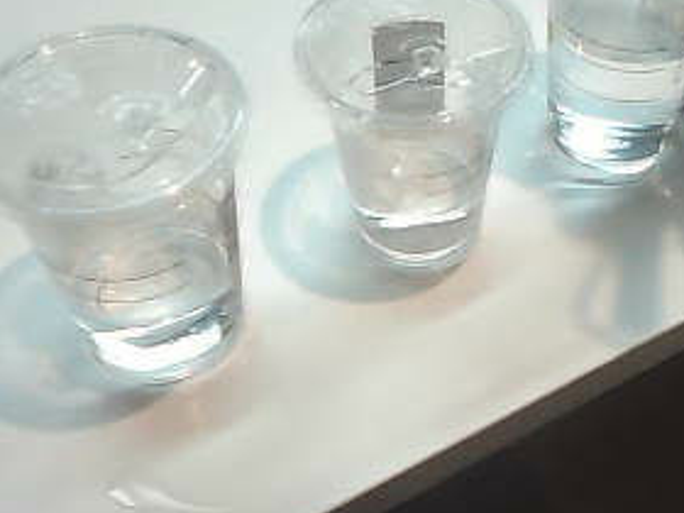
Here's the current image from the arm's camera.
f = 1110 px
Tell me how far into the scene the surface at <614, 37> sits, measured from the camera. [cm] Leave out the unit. 46.7
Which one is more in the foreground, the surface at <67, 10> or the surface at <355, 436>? surface at <355, 436>
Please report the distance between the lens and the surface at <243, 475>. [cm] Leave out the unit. 45.0
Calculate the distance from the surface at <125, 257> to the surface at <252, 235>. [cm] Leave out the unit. 12.4
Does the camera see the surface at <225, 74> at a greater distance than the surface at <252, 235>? no
